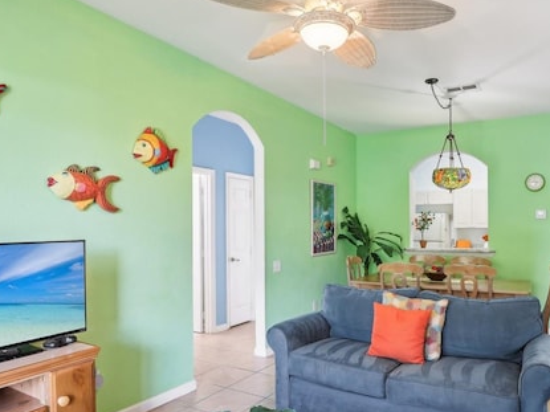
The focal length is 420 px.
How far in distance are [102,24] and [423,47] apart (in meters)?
2.23

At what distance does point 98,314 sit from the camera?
9.05ft

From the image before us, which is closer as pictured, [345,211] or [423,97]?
[423,97]

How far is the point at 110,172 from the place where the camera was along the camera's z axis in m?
2.89

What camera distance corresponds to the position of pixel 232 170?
566 cm

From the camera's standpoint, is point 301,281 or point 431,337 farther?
point 301,281

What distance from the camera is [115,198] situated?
292 centimetres

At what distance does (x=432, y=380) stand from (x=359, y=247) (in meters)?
3.50

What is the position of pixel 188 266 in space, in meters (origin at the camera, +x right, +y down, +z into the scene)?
(-0.68, 0.50, 3.42)

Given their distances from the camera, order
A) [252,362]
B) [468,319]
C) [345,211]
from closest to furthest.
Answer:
[468,319] → [252,362] → [345,211]

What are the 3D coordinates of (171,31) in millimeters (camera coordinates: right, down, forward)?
(-701, -1211, 3098)

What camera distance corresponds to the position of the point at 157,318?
3.15 metres

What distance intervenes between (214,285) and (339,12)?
4002 mm

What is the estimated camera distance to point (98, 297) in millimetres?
2765

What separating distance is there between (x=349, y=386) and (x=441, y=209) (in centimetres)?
630

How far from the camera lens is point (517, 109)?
4.55 m

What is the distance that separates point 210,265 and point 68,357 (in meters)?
3.25

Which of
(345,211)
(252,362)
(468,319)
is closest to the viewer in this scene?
(468,319)

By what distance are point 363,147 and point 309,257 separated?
206 centimetres

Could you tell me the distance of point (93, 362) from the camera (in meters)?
2.24

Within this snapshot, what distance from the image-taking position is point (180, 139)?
3371 millimetres

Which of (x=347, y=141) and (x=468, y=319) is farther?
(x=347, y=141)

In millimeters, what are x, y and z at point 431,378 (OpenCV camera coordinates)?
(882, 974, 2199)
